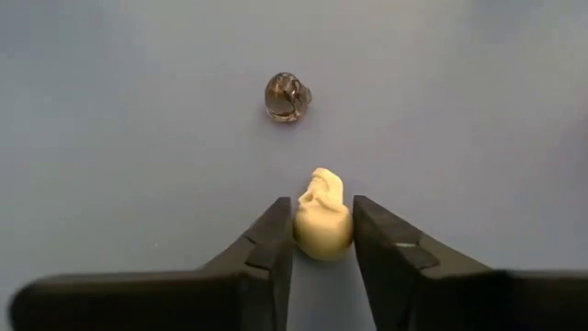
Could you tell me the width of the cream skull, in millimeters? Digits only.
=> 18
